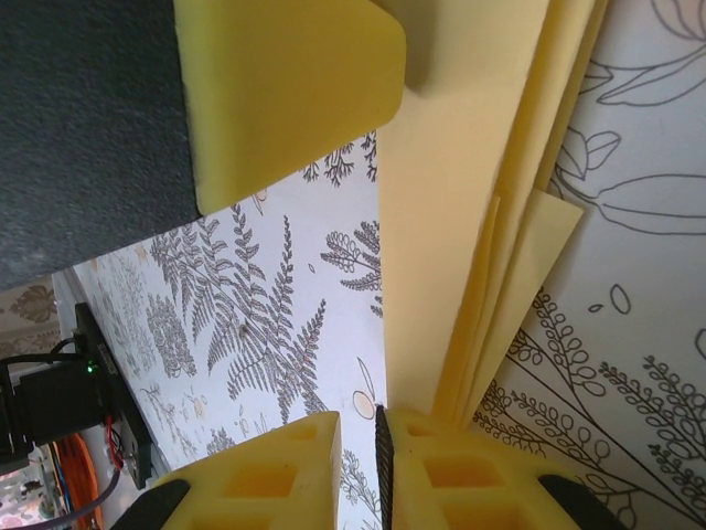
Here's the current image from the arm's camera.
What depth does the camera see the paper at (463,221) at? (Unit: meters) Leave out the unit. 0.080
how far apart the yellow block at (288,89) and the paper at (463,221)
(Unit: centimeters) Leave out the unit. 4.0
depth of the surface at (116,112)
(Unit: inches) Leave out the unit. 1.9
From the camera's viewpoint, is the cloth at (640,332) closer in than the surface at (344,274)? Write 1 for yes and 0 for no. 1
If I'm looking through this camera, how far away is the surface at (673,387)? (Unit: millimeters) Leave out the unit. 62
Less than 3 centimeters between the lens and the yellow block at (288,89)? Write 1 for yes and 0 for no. 0
